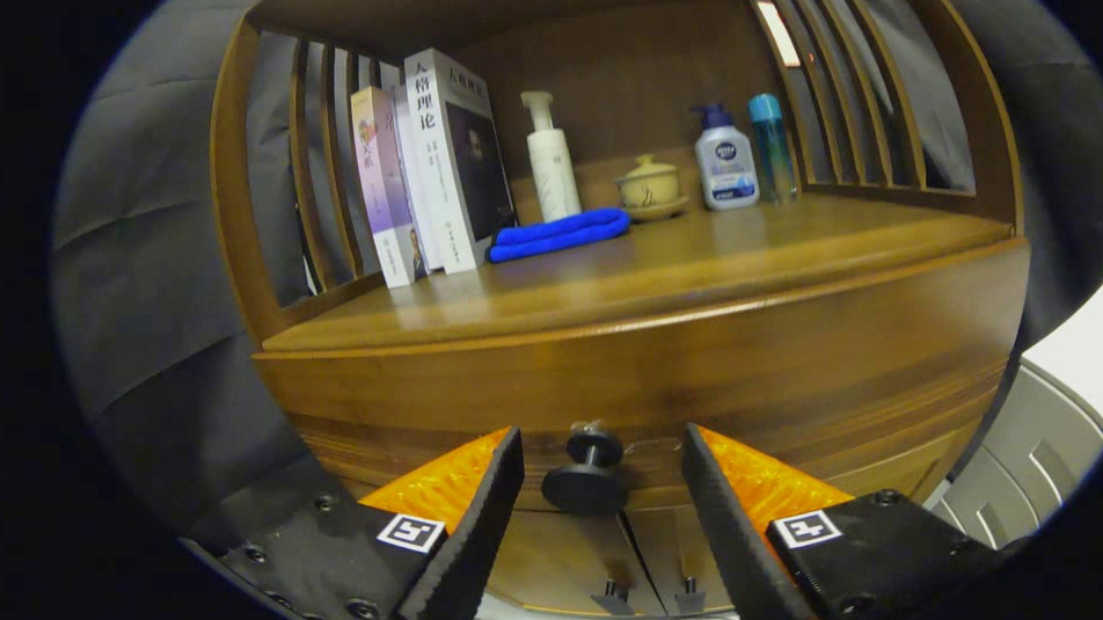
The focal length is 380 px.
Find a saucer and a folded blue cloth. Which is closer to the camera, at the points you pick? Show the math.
Saucer: pixel (657, 214), depth ≈ 40.2 cm
Folded blue cloth: pixel (559, 234), depth ≈ 34.5 cm
Depths: 34.5 < 40.2
Answer: folded blue cloth
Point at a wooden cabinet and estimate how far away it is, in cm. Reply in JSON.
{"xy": [413, 407], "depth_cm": 17.8}
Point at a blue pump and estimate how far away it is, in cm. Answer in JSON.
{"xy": [725, 161], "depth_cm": 38.1}
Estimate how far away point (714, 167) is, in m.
0.386
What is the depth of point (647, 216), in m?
0.404
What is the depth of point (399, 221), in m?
0.328
